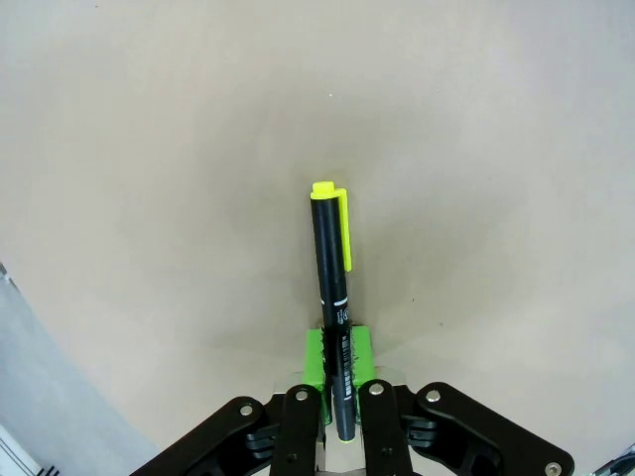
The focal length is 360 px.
In the real scene, the spot at pixel [593, 434] and the spot at pixel [145, 87] are separated by 34.6 centimeters, point to point.
As far as I can tell, the spot at pixel [258, 272] is 15.9 centimeters from the camera.
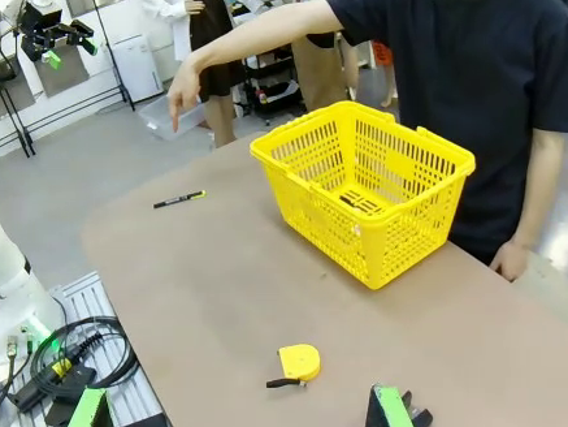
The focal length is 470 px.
In the real scene, the spot at pixel [393, 284] and the spot at pixel [525, 320] are separated by 23.9 centimeters, point to point.
As far as I can tell, the spot at pixel [519, 372] is 61.0 centimeters from the camera.
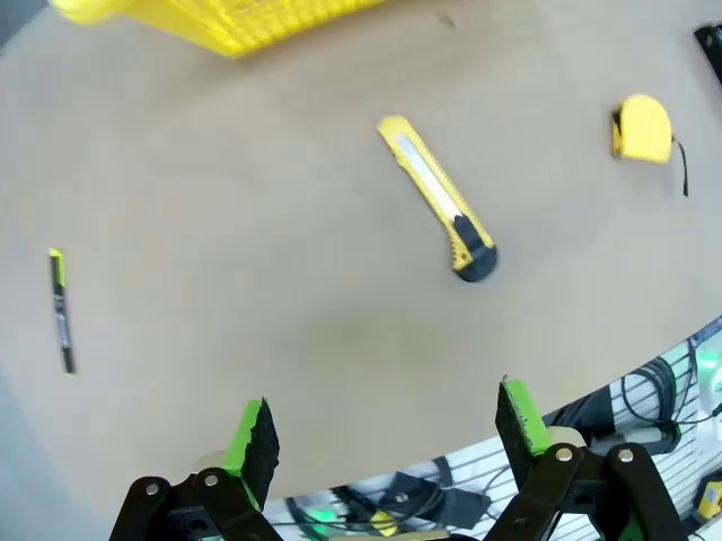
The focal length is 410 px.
In the real scene, the spot at pixel [403, 116] and the spot at pixel [490, 505] are separated by 53.9 centimeters, point to point.
As far as I can tell, the spot at pixel [490, 505] is 53.1 centimeters from the camera.
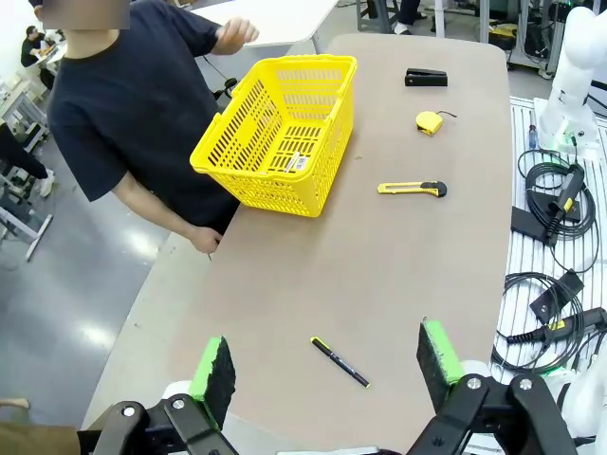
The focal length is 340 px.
In the real scene, the spot at pixel [546, 439] and the spot at pixel [584, 317] are separated by 75.2 centimeters, point to point.
As far as I can tell, the spot at pixel [584, 317] is 56.7 centimeters from the camera.
